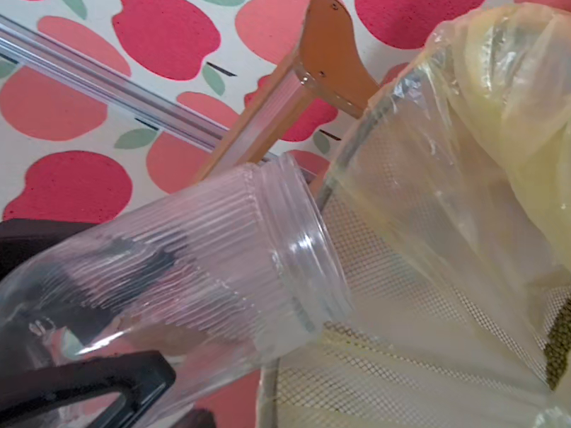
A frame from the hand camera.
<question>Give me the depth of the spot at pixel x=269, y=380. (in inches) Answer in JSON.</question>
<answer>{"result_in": 11.5}</answer>
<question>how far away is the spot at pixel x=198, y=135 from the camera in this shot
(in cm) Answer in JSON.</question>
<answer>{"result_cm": 93.5}</answer>
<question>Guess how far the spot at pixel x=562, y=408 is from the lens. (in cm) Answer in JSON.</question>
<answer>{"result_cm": 11.6}</answer>
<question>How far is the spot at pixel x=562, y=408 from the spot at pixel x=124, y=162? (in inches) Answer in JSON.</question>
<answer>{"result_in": 33.6}</answer>
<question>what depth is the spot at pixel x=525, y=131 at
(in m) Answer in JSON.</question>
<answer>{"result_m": 0.168}</answer>
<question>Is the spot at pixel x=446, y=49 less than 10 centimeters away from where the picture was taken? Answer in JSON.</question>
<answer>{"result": false}</answer>
